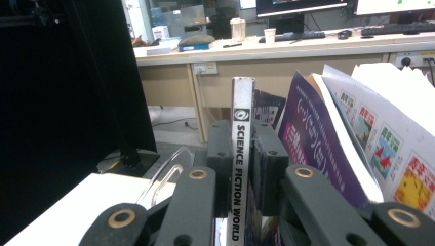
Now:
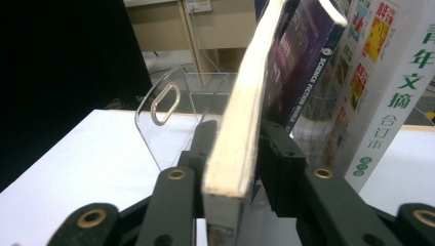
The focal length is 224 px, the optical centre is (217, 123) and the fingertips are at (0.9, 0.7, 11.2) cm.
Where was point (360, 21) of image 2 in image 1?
[386, 158]
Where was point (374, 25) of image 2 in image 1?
[408, 176]
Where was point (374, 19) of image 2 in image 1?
[407, 170]
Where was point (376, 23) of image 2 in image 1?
[409, 174]
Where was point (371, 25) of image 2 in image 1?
[403, 173]
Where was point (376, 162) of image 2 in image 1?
out of view
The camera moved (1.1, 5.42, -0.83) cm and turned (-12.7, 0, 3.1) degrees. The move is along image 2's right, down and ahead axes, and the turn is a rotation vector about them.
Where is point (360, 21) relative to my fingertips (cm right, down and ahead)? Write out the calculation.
Same point in image 1: (386, 158)
Lens distortion: small
With the camera's turn undone = (386, 158) rotated by (12.7, 0, -3.1) degrees = (385, 99)
Disparity in y = 99 - 21 = 78 px
Pixels from centre = 99 - 123 = -24 px
Depth = (focal length * move down - pixels from centre * move ahead) / disparity = (224 * 5.42 - (-24) * (-0.83)) / 78 = (1214.08 - 19.92) / 78 = 1194.16 / 78 = 15.3 cm
Right of the camera ≈ 9.9 cm
Down from the camera ≈ -7.1 cm
Offset = (right, down, depth) - fingertips = (9.9, -7.1, 15.3) - (0.9, 0.7, 11.2) = (9.0, -7.8, 4.1) cm
Between the fingers? no
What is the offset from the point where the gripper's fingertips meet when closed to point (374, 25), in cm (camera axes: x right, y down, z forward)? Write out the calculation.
Same point in image 1: (408, 176)
Lens distortion: small
With the camera's turn undone = (408, 176) rotated by (12.7, 0, -3.1) degrees = (405, 115)
Disparity in y = 115 - 25 = 90 px
Pixels from centre = 115 - 123 = -8 px
Depth = (focal length * move down - pixels from centre * move ahead) / disparity = (224 * 5.42 - (-8) * (-0.83)) / 90 = (1214.08 - 6.64) / 90 = 1207.44 / 90 = 13.4 cm
Right of the camera ≈ 9.6 cm
Down from the camera ≈ -5.9 cm
Offset = (right, down, depth) - fingertips = (9.6, -5.9, 13.4) - (0.9, 0.7, 11.2) = (8.7, -6.6, 2.2) cm
Between the fingers? no
